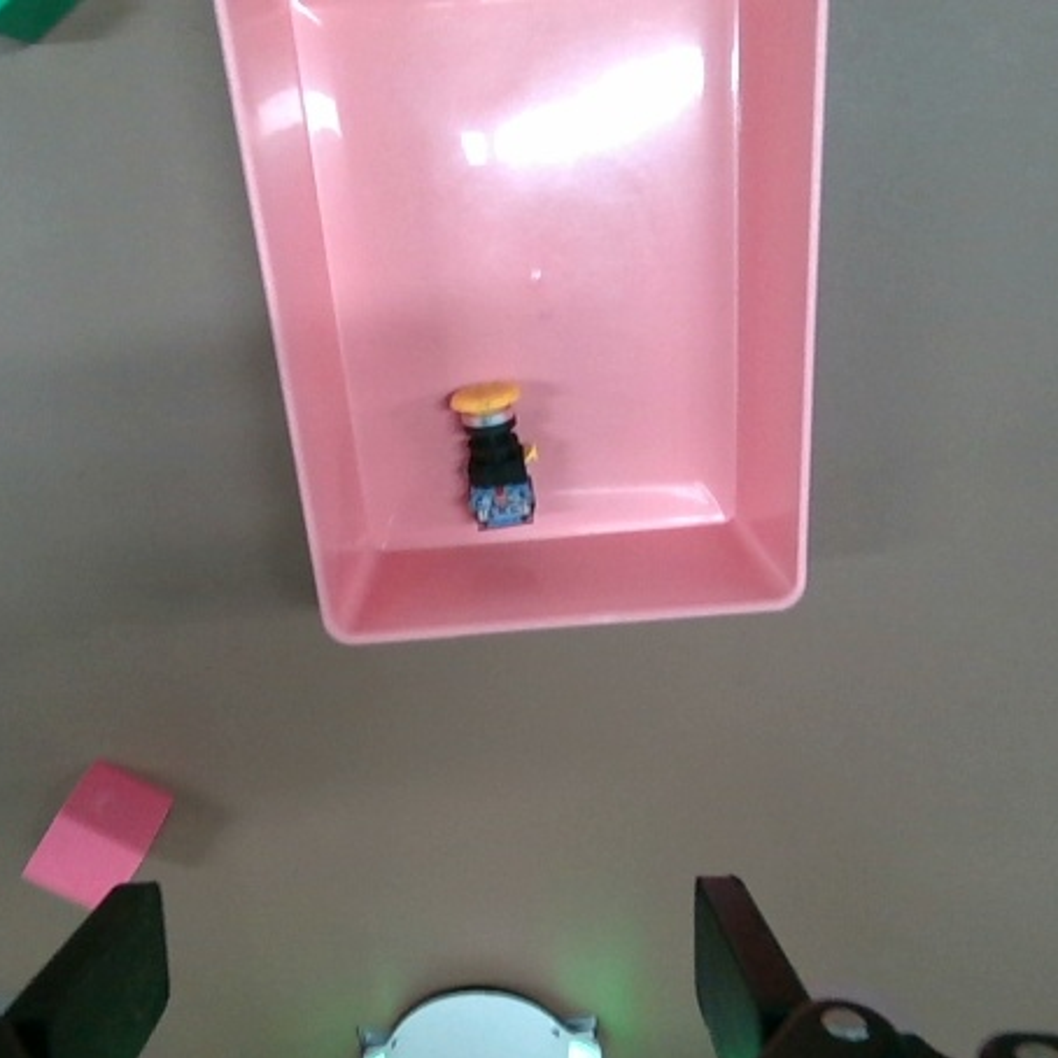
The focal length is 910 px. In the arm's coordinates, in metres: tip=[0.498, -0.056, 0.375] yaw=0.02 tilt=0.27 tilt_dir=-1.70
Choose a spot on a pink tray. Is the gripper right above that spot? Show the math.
Pink tray: pixel (555, 196)
Where the gripper would land: (488, 434)
Offset right in the image ≈ 0.034 m
Offset up in the image ≈ 0.120 m
Image right, in the arm's axes = (cos(yaw), sin(yaw)) = (cos(0.02), sin(0.02)) = (1.000, 0.020)
Image up, in the arm's axes = (-sin(yaw), cos(yaw)) = (-0.020, 1.000)
Move = offset right × image right + offset up × image up = 0.034 × (1.000, 0.020) + 0.120 × (-0.020, 1.000) = (0.032, 0.121) m
New position = tip + move = (0.498, -0.056) + (0.032, 0.121) = (0.530, 0.065) m
Distance to move = √(0.032² + 0.121²) = 0.125 m
Lined up (within 0.02 m)? 0.125 ≥ 0.02, so no
